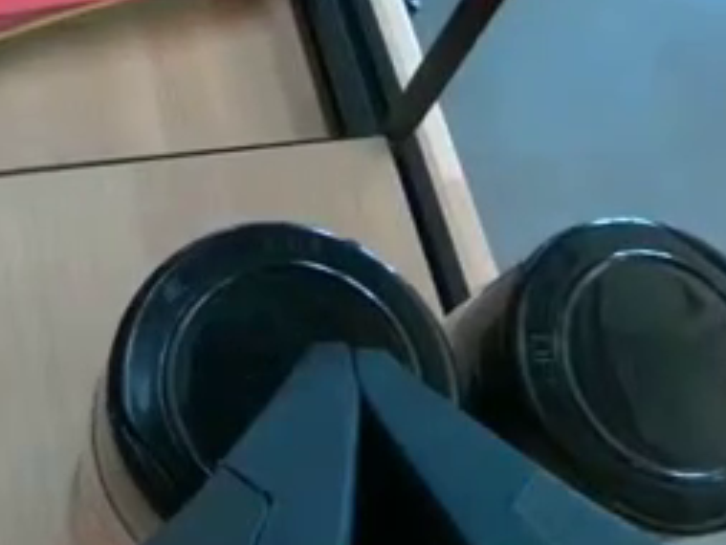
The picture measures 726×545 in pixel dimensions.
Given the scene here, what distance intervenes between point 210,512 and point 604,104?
1414mm

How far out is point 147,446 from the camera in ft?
0.340

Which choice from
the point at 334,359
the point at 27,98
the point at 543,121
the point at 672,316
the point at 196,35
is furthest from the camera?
the point at 543,121

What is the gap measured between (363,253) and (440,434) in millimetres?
39

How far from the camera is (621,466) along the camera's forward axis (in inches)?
4.56

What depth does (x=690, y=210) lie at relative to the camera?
1382mm

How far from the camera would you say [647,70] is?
4.793ft

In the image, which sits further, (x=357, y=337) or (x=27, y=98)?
(x=27, y=98)

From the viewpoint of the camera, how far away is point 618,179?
1.367m

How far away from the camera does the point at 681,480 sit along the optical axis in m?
0.117

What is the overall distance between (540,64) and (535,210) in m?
0.247

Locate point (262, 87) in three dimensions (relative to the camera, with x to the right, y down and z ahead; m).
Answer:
(-0.033, -0.059, 0.294)

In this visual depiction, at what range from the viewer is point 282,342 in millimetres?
110

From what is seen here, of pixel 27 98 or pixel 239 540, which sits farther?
pixel 27 98

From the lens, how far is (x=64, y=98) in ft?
0.892

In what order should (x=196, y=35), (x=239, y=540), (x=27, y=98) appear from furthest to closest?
1. (x=196, y=35)
2. (x=27, y=98)
3. (x=239, y=540)

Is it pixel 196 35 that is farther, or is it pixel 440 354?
pixel 196 35

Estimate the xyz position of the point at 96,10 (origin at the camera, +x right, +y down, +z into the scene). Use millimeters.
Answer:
(-84, -83, 283)

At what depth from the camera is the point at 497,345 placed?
0.391ft

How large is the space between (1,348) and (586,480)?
0.135 m

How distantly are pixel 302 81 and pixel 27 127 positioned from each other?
0.089 m

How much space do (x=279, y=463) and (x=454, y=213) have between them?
0.604ft

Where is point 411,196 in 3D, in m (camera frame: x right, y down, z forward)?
(0.012, -0.020, 0.248)
